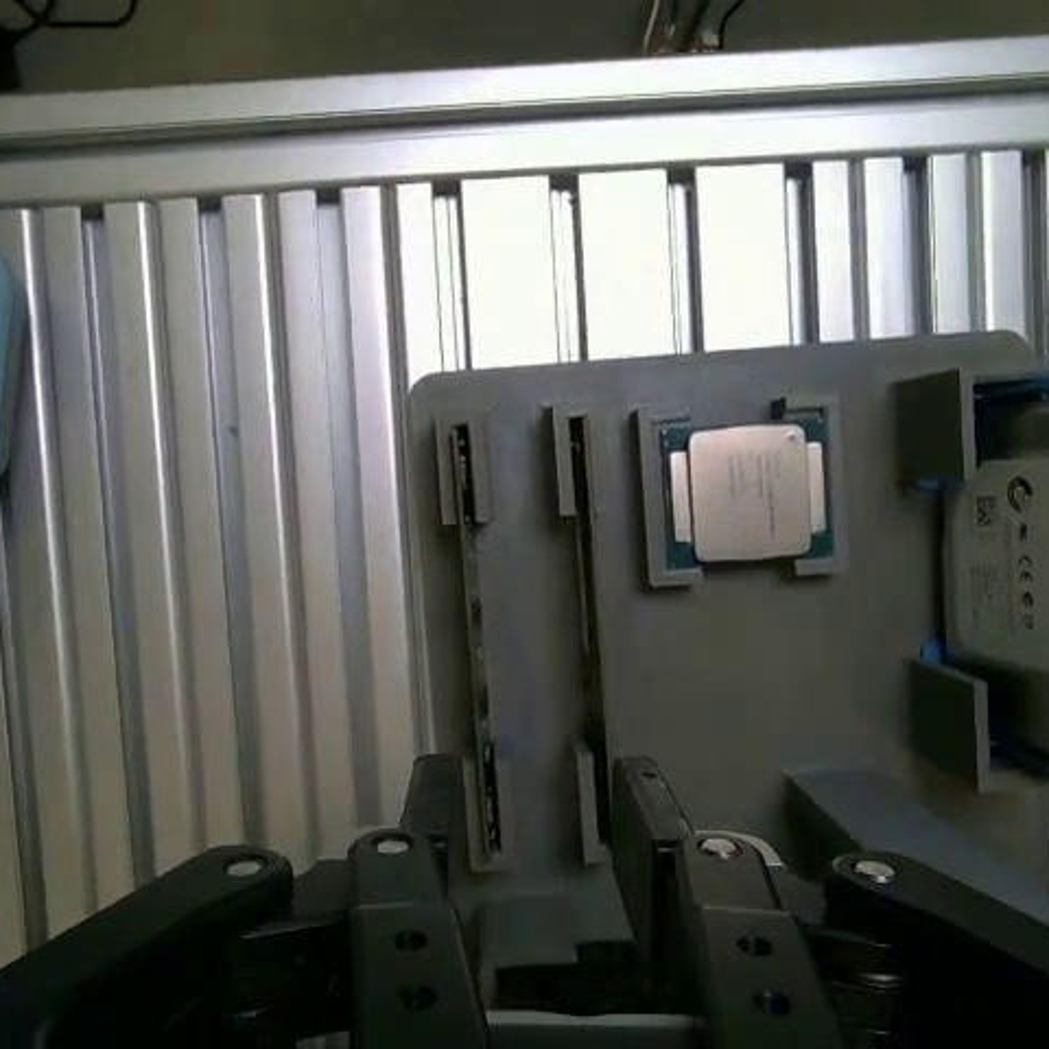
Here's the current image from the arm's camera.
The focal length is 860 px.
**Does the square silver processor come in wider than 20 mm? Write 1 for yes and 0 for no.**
1

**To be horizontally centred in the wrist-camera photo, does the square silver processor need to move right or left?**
Left.

